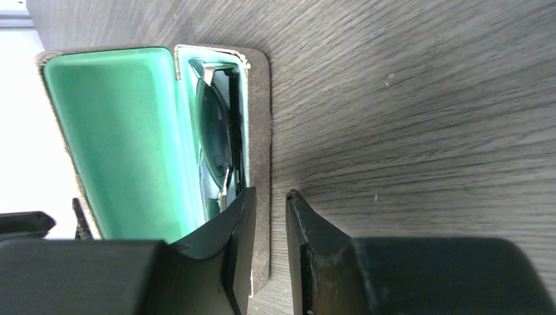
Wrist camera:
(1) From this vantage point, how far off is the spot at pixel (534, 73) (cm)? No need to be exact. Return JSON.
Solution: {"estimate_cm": 7}
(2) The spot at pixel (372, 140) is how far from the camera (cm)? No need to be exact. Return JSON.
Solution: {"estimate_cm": 11}
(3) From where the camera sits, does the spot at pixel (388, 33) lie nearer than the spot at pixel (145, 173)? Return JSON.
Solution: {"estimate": true}
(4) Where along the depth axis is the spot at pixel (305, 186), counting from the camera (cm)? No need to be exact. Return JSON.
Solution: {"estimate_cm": 14}
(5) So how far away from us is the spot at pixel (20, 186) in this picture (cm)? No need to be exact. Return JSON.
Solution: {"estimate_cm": 55}
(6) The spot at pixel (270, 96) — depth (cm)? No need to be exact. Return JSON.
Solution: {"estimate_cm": 14}
